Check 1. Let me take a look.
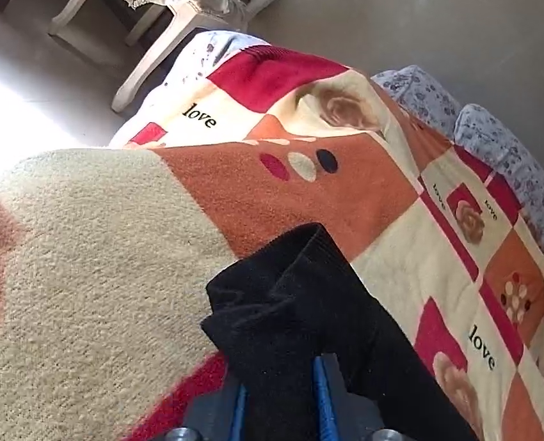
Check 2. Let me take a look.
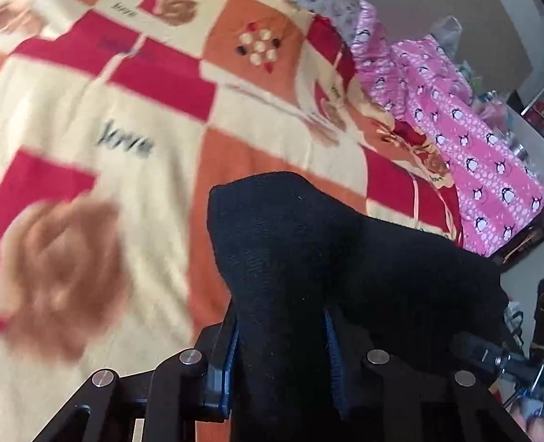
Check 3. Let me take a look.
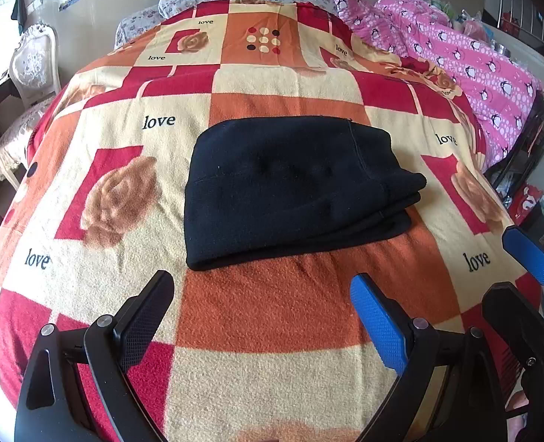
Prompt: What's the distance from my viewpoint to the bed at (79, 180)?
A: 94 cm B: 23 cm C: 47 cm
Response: B

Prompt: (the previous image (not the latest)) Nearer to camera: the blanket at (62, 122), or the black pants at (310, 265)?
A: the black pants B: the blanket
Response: A

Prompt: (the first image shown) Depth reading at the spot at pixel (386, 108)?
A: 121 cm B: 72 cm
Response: B

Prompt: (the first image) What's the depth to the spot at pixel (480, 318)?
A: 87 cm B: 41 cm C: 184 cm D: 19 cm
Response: B

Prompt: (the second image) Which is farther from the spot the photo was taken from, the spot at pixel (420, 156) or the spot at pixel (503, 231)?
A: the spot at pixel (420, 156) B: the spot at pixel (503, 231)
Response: A

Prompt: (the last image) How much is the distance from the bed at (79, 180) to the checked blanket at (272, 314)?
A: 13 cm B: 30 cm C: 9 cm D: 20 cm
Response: B

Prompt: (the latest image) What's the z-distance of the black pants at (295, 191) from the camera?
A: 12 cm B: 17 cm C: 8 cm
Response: B

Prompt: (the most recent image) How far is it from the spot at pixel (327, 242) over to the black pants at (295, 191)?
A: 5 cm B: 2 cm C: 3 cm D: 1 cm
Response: A

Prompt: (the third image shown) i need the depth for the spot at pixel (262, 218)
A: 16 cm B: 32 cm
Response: A

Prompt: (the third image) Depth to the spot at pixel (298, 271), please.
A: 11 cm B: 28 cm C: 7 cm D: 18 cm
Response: D

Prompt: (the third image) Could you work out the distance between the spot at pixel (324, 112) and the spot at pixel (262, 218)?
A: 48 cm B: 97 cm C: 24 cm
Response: C

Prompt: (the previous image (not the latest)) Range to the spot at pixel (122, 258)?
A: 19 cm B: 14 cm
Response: A

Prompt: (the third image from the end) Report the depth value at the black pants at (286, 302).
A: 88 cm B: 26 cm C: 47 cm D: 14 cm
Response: D

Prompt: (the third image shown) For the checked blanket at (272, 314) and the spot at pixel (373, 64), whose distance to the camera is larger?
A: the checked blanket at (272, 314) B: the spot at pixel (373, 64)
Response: B

